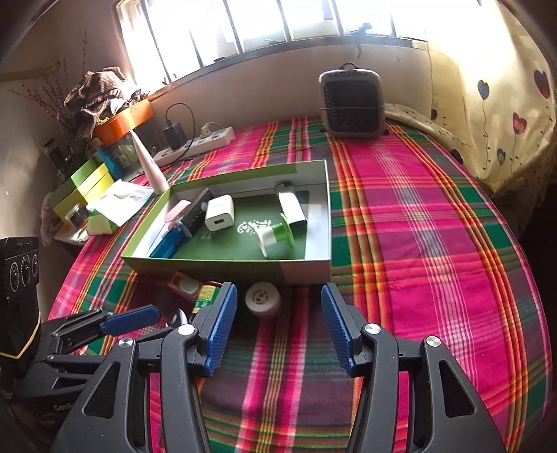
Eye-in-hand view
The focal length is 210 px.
### please estimate depth for point (x=244, y=61)
Use meters. A rough figure will do. Digits only.
0.45

### Which is at a greater distance from the camera, point (x=208, y=331) or the white jar at (x=262, y=299)?
white jar at (x=262, y=299)

### If I'm looking through this camera, how far away is point (x=209, y=131)? Use meters. A rough figure will do. Digits only.
0.50

